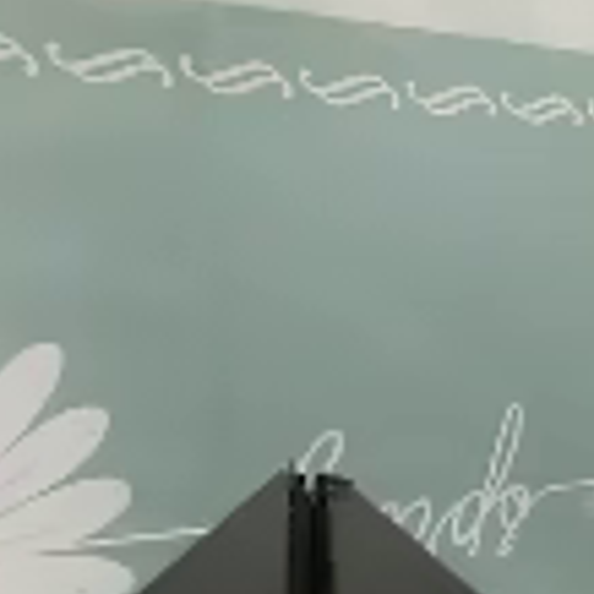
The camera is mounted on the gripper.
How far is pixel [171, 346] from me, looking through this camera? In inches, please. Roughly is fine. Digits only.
13
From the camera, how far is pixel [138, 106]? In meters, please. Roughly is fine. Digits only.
0.32
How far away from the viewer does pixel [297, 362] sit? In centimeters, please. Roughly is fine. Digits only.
34
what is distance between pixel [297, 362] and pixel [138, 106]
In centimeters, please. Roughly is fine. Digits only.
8
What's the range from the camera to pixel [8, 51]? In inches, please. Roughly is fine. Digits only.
12
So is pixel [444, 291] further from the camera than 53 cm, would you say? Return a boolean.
False
